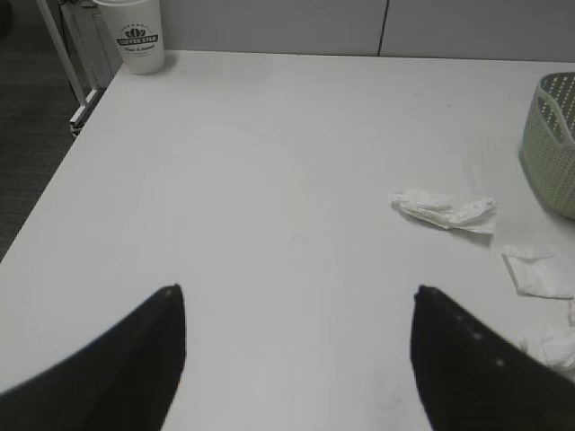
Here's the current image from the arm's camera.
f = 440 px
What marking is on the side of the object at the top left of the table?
A dark printed logo with lettering

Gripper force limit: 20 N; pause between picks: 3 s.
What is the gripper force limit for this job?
20 N

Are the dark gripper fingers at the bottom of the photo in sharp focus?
No, the dark gripper fingers look blurry.

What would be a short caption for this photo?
Robot gripper over a white table

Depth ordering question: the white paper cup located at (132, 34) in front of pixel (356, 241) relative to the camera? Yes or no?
No.

